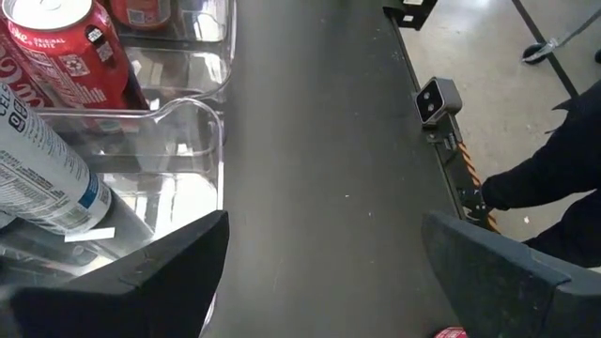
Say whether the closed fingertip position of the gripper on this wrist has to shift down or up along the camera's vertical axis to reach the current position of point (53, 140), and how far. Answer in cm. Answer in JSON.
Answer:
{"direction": "up", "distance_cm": 4.0}

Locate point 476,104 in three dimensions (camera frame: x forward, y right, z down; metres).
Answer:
(1.506, 0.865, -0.338)

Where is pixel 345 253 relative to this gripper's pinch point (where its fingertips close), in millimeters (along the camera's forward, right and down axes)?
(188, 31, 60)

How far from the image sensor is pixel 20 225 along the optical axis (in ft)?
0.865

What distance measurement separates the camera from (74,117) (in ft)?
0.781

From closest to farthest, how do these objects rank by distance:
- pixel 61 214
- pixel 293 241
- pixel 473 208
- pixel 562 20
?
pixel 61 214 → pixel 293 241 → pixel 473 208 → pixel 562 20

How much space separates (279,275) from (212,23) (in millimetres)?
336

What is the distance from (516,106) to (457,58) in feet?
1.271

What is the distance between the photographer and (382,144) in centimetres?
36.0

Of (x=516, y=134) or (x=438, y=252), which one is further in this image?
(x=516, y=134)

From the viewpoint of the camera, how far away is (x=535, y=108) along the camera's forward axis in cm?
156.4

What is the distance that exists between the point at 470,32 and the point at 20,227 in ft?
6.919

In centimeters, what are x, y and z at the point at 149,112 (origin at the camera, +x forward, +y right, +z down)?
(24.1, -12.2, -4.8)

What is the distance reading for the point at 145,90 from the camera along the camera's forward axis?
1.132 ft

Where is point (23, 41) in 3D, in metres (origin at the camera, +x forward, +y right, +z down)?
(0.208, -0.192, -0.090)

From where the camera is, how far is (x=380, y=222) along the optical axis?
1.039 feet

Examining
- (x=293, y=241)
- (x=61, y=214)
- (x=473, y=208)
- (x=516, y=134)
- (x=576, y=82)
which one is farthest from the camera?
(x=576, y=82)

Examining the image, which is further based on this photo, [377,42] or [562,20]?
[562,20]

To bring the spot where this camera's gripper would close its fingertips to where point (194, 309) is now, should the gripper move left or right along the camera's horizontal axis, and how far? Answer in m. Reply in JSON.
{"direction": "left", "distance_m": 0.039}

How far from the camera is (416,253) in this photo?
308 mm

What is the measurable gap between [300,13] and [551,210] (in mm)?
1360

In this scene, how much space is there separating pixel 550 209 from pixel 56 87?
159.4 centimetres

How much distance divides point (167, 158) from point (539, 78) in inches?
80.91

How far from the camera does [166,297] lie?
0.220 feet

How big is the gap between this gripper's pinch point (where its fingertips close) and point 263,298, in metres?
0.191

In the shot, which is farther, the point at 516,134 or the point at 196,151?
the point at 516,134

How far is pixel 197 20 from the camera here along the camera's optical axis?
1.334ft
